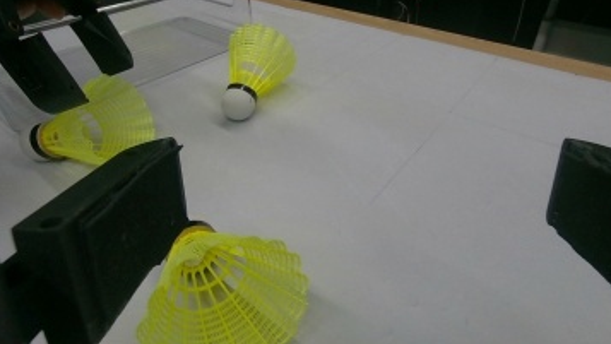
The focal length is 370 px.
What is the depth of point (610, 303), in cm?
17.8
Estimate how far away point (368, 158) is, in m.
0.265
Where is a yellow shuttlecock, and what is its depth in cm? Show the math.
Position in the image: (105, 127)
Edge pixels: (27, 155), (143, 99)
Span in pixels = sqrt((143 - 27)**2 + (155 - 99)**2) = 129 px
True span ~ 8.4 cm
Depth = focal length * true span / span in pixels = 370 * 8.4 / 129 = 24.1 cm
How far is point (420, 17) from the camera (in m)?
1.605
